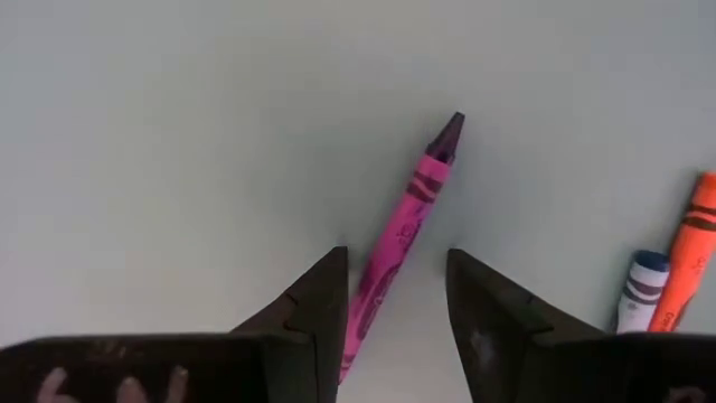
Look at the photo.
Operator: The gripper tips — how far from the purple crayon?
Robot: 0.014m
